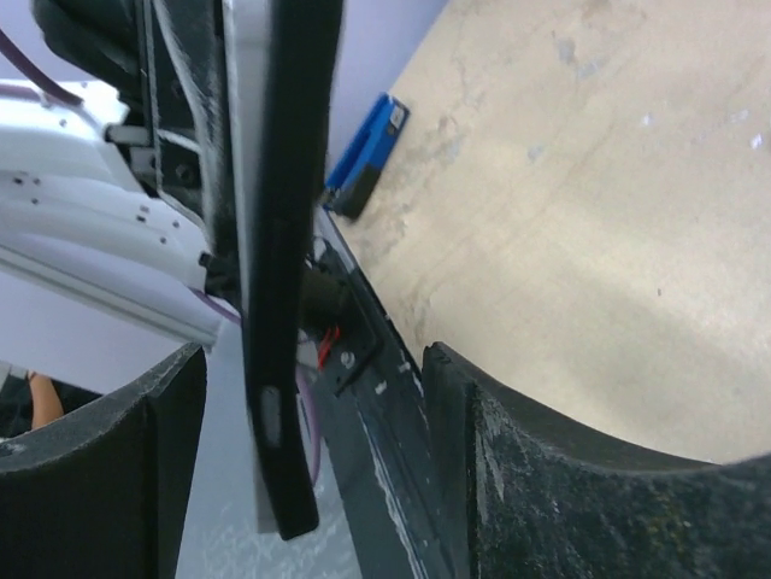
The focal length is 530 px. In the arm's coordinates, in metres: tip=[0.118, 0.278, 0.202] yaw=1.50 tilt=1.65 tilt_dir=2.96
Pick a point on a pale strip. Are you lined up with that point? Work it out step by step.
Pale strip: at (242, 145)
Spot straight below the gripper: (673, 516)
Error right in the picture ≈ 0.050 m, ignoring height (the point only appears left of the landing spot because of the viewpoint)
Error up in the picture ≈ -0.012 m, ignoring height (the point only appears above the landing spot because of the viewpoint)
Picture right, in the arm's axes = (cos(yaw), sin(yaw)) = (cos(1.50), sin(1.50)) = (0.071, 0.997)
Picture up, in the arm's axes = (-sin(yaw), cos(yaw)) = (-0.997, 0.071)
Move = error right × picture right + error up × picture up = 0.050 × (0.071, 0.997) + (-0.012) × (-0.997, 0.071) = (0.016, 0.049) m
Target = tip + move = (0.118, 0.278) + (0.016, 0.049) = (0.134, 0.327) m
Length of the move = √(0.016² + 0.049²) = 0.052 m
Lined up (within 0.02 m)? 0.052 ≥ 0.02, so no
